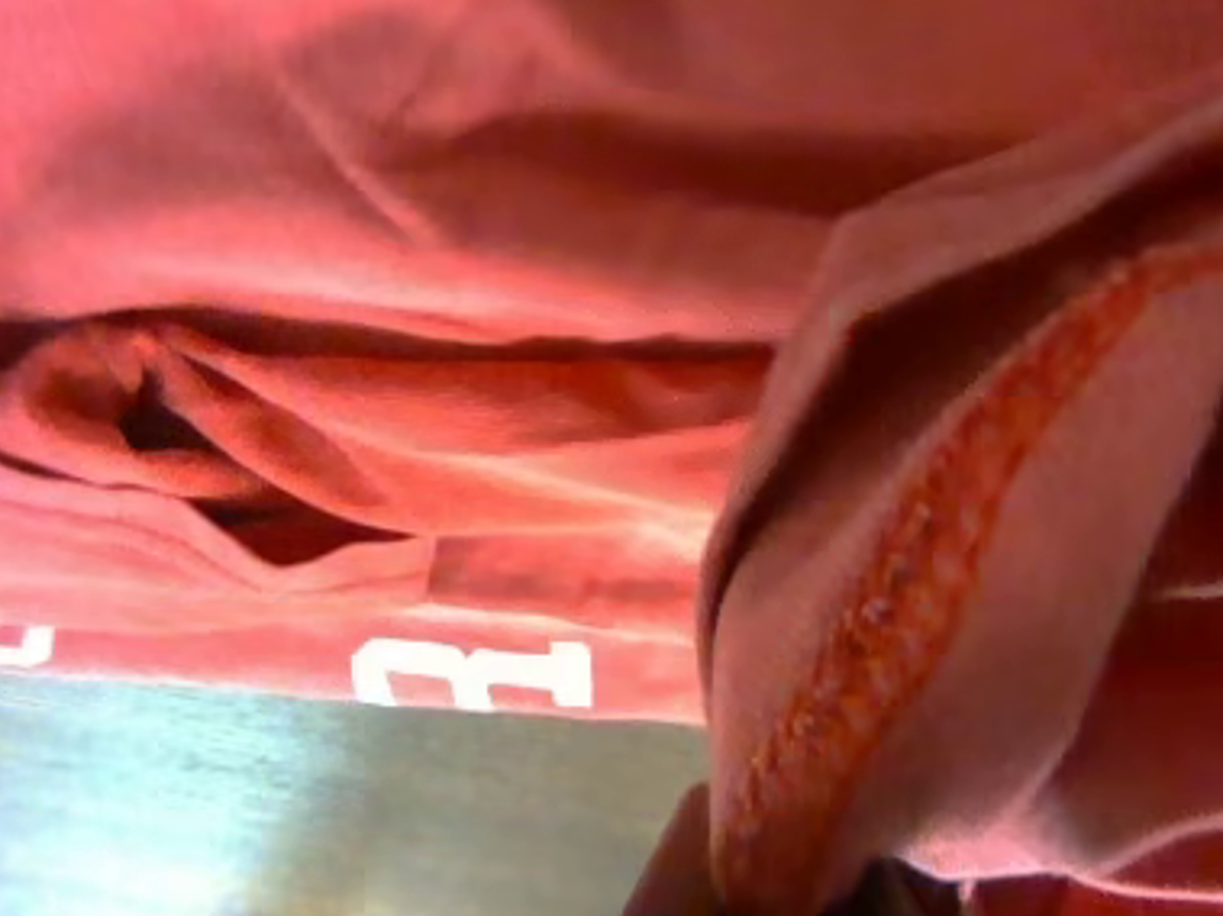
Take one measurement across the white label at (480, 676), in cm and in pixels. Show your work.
Actual size ≈ 5.0 cm
Edges: (353, 674), (588, 678)
Size in the image = √((588 − 353)² + (678 − 674)²) = 235 px
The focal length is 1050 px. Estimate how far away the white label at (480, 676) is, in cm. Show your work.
Distance = focal length × actual size / size in the image = 1050 × 5.0 / 235 = 22.3 cm
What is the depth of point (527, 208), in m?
0.138
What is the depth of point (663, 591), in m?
0.187
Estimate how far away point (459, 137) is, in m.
0.136
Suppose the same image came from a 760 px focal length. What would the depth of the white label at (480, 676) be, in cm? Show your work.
Distance = focal length × actual size / size in the image = 760 × 5.0 / 235 = 16.2 cm
